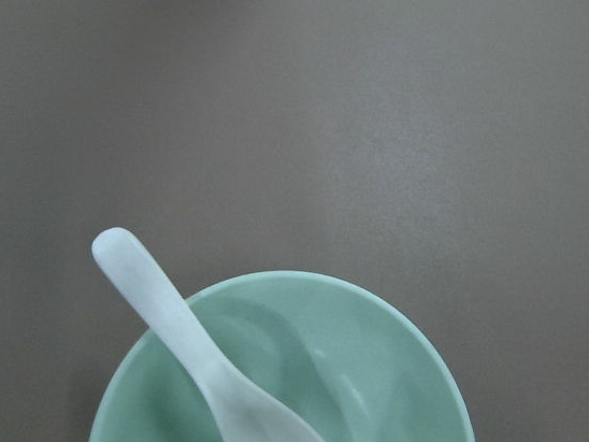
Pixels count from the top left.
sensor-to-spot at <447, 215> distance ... 279 millimetres
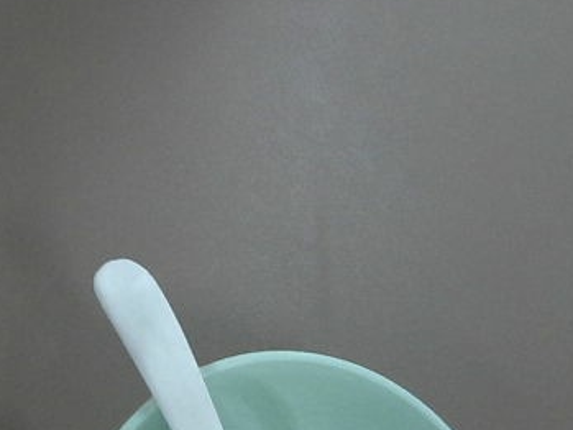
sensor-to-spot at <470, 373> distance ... 319 millimetres
